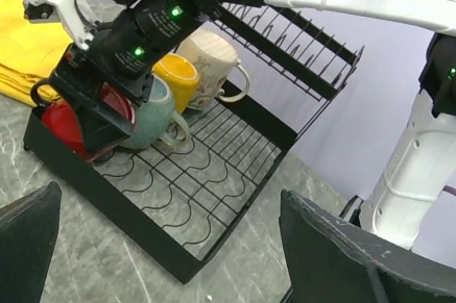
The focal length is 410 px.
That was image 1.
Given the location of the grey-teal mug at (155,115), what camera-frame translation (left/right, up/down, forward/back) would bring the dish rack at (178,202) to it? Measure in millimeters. 31 to the left; 122 up; 15 back
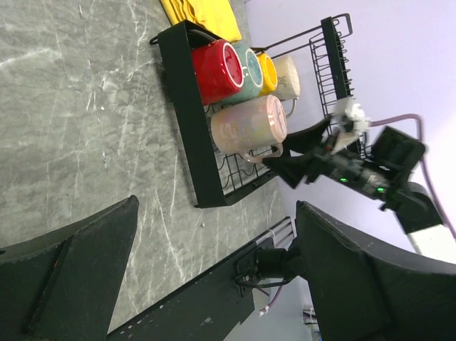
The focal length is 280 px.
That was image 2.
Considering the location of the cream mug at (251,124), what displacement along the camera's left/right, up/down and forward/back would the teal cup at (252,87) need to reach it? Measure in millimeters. 5 to the left; 72 down; 30 back
